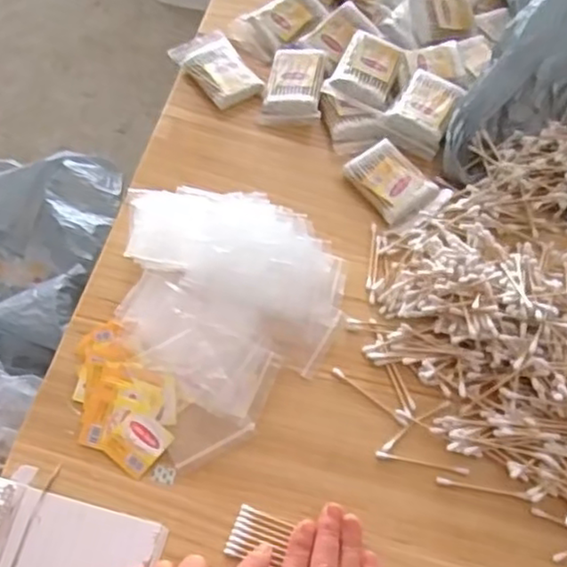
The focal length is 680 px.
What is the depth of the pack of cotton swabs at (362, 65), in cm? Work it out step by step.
Endpoints: (377, 36), (352, 103)
Real span ≈ 6.9 cm
Span in the image = √((377 − 352)² + (103 − 36)²) = 72 px
Depth = focal length × real span ÷ span in the image = 680 × 6.9 ÷ 72 = 65.2 cm
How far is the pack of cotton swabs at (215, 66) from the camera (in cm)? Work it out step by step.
Endpoints: (190, 39), (242, 102)
Real span ≈ 8.1 cm
Span in the image = √((242 − 190)² + (102 − 39)²) = 82 px
Depth = focal length × real span ÷ span in the image = 680 × 8.1 ÷ 82 = 67.2 cm
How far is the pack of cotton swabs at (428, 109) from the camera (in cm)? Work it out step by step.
Endpoints: (437, 76), (402, 150)
Real span ≈ 7.8 cm
Span in the image = √((437 − 402)² + (150 − 76)²) = 82 px
Depth = focal length × real span ÷ span in the image = 680 × 7.8 ÷ 82 = 64.7 cm
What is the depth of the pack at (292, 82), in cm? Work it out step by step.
Endpoints: (291, 48), (291, 124)
Real span ≈ 7.3 cm
Span in the image = 124 − 48 = 76 px
Depth = focal length × real span ÷ span in the image = 680 × 7.3 ÷ 76 = 65.3 cm
